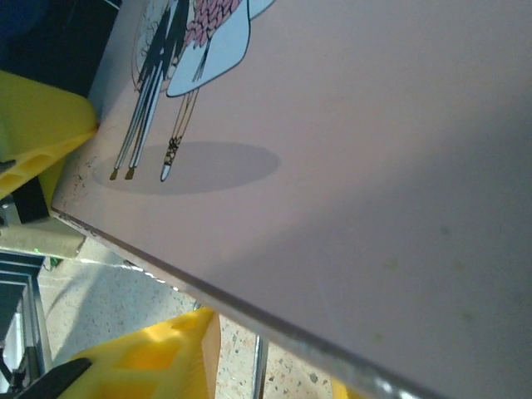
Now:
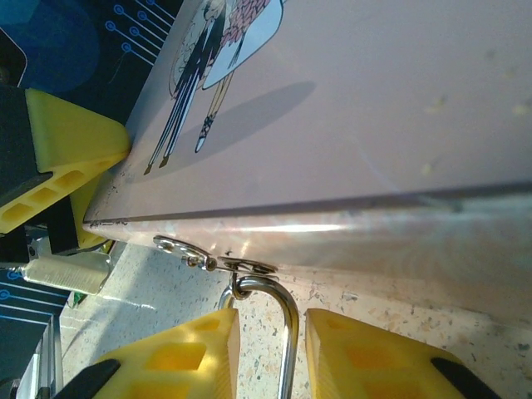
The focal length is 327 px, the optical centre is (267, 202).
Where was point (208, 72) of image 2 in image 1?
[172, 74]
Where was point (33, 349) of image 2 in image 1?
[14, 309]
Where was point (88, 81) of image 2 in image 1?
[40, 24]
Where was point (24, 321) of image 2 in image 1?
[1, 282]
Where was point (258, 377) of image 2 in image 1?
[237, 351]
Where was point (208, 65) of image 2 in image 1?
[171, 63]
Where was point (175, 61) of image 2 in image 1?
[137, 36]
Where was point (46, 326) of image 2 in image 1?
[24, 286]
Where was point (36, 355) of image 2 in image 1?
[18, 314]
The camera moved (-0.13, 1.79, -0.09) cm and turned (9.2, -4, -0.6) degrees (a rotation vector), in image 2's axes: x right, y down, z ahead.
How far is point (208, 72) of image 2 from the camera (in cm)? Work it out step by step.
In image 1: (172, 74)
Lens distortion: small
Without the rotation = (172, 74) rotated by (-9.2, 4, 0.6) degrees = (201, 132)
Shift in y = 132 - 72 = 60 px
Pixels from centre = 132 - 202 = -70 px
Depth = (focal length · move down - pixels from centre · move ahead) / shift = (327 · 1.79 - (-70) · (-0.09)) / 60 = (585.33 - 6.3) / 60 = 579.03 / 60 = 9.7 cm
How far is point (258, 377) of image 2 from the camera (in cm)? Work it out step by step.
In image 1: (237, 351)
Lens distortion: small
Without the rotation = (237, 351) rotated by (-9.2, 4, 0.6) degrees = (256, 419)
Shift in y = 419 - 377 = 42 px
Pixels from centre = 419 - 202 = 217 px
Depth = (focal length · move down - pixels from centre · move ahead) / shift = (327 · 1.79 - 217 · (-0.09)) / 42 = (585.33 - (-19.53)) / 42 = 604.86 / 42 = 14.4 cm
